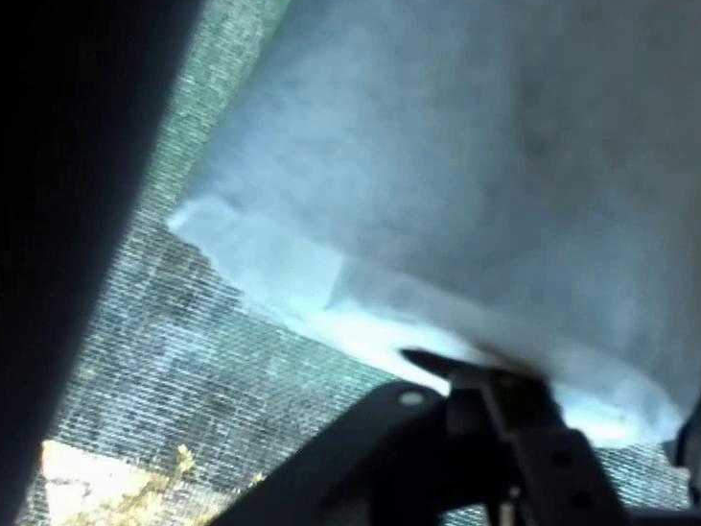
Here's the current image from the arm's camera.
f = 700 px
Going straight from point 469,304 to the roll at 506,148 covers 2.7 centimetres.
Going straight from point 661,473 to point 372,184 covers 20.7 centimetres.
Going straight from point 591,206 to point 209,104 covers 17.5 centimetres.
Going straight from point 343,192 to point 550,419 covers 5.0 centimetres.
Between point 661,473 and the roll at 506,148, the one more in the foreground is the roll at 506,148.
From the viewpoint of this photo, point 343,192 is 11.7 centimetres away.
